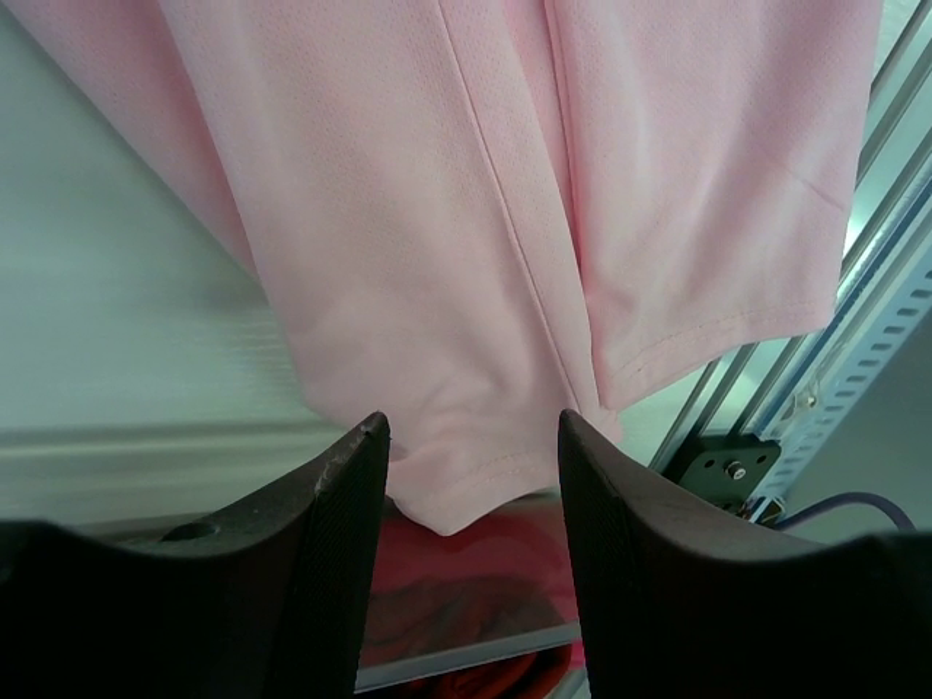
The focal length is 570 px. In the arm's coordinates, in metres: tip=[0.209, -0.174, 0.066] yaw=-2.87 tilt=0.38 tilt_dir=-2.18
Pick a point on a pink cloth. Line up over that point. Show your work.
Pink cloth: at (506, 214)
Where the gripper would land: (423, 320)
Error right in the image ≈ 0.030 m
Error up in the image ≈ 0.030 m
Image right, in the arm's axes = (cos(yaw), sin(yaw)) = (cos(-2.87), sin(-2.87)) = (-0.963, -0.268)
Image up, in the arm's axes = (-sin(yaw), cos(yaw)) = (0.268, -0.963)
Move = error right × image right + error up × image up = 0.030 × (-0.963, -0.268) + 0.030 × (0.268, -0.963) = (-0.021, -0.037) m
Target = tip + move = (0.209, -0.174) + (-0.021, -0.037) = (0.188, -0.211) m
Length of the move = √((-0.021)² + (-0.037)²) = 0.043 m
Already lined up (within 0.02 m)? 0.043 ≥ 0.02, so no
